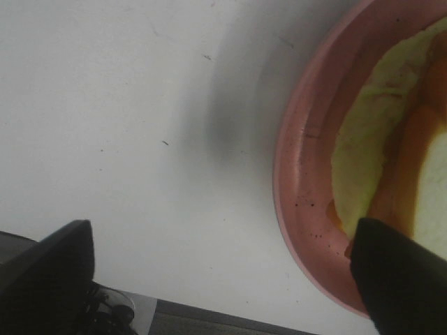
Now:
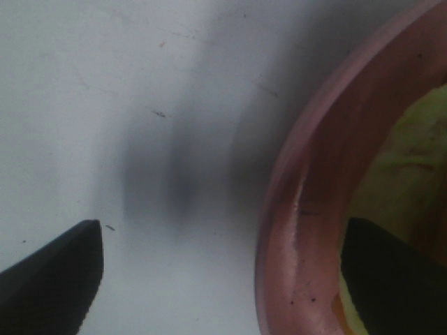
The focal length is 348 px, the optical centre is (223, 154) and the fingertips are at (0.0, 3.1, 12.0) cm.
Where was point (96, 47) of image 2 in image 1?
[165, 4]
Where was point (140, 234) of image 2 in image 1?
[186, 149]
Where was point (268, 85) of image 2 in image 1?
[287, 37]
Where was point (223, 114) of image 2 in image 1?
[253, 60]
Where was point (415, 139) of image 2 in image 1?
[389, 75]
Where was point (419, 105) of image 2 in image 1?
[393, 50]
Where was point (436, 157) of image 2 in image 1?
[404, 88]
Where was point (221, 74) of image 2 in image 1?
[253, 28]
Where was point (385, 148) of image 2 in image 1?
[368, 83]
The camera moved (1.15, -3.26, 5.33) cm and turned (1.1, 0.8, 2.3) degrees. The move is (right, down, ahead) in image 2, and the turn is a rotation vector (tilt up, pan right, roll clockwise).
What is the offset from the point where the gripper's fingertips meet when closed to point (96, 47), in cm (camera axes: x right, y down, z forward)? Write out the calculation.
Match in image 1: (165, 4)
Lens distortion: small
With the camera's turn undone = (165, 4) rotated by (-1.1, -0.8, -2.3) degrees = (155, 14)
Parallax in x = 155 - 96 = 59 px
Pixels from centre = 155 - 223 = -68 px
Depth = (focal length · move right - pixels from centre · move ahead) / parallax = (348 · 1.15 - (-68) · 5.33) / 59 = (400.2 - (-362.44)) / 59 = 762.64 / 59 = 12.9 cm
Right of the camera = (x - centre x) · depth / focal length = (96 - 223) · 12.9 / 348 = -4.7 cm
Down from the camera = (y - centre y) · depth / focal length = (47 - 154) · 12.9 / 348 = -4.0 cm
From the fingertips = (right, down, depth) - fingertips = (-4.7, -4.0, 12.9) - (0.0, 3.1, 12.0) = (-4.7, -7.1, 0.9) cm
Between the fingers? no
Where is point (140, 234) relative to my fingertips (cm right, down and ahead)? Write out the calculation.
Match in image 1: (186, 149)
Lens distortion: small
With the camera's turn undone = (186, 149) rotated by (-1.1, -0.8, -2.3) degrees = (181, 157)
Parallax in y = 157 - 234 = -77 px
Pixels from centre = 157 - 154 = 3 px
Depth = (focal length · move down - pixels from centre · move ahead) / parallax = (348 · (-3.26) - 3 · 5.33) / (-77) = (-1134.48 - 15.99) / (-77) = -1150.47 / (-77) = 14.9 cm
Right of the camera = (x - centre x) · depth / focal length = (140 - 223) · 14.9 / 348 = -3.6 cm
Down from the camera = (y - centre y) · depth / focal length = (234 - 154) · 14.9 / 348 = 3.4 cm
From the fingertips = (right, down, depth) - fingertips = (-3.6, 3.4, 14.9) - (0.0, 3.1, 12.0) = (-3.6, 0.3, 2.9) cm
Between the fingers? no
